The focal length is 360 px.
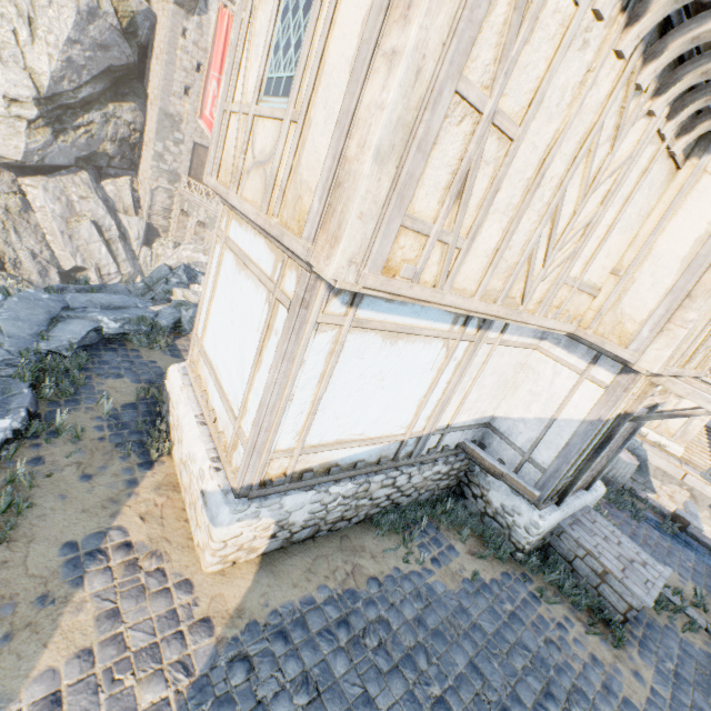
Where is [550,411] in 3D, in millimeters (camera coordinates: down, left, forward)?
(989, -3438, 6270)

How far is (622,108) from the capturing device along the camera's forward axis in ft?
11.1

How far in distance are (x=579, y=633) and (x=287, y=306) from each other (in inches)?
265

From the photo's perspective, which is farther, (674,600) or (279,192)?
(674,600)

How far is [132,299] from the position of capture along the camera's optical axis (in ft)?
31.0

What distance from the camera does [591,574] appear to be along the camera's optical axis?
624cm

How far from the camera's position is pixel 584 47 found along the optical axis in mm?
2791

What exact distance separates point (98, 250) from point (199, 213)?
7.92m

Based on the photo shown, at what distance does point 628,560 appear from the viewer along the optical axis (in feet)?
21.1

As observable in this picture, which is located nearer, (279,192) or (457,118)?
(457,118)

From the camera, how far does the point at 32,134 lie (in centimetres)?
2253

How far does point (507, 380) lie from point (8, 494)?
7387mm

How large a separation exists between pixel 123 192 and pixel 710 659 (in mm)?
38274

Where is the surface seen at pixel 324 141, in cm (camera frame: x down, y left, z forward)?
(-169, 24, 281)

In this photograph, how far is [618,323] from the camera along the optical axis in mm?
5066

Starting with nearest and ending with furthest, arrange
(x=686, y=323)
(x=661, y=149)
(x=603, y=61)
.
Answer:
(x=603, y=61) → (x=661, y=149) → (x=686, y=323)

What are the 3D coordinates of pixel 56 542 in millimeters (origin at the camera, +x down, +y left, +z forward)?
(2143, 3428, 4070)

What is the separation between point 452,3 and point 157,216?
3518 cm

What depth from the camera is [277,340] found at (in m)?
3.71

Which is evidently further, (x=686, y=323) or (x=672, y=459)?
(x=672, y=459)

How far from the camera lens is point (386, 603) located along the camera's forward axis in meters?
4.86

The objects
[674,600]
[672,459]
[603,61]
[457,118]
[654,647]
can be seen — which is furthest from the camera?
[672,459]

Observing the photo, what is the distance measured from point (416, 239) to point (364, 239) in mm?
479
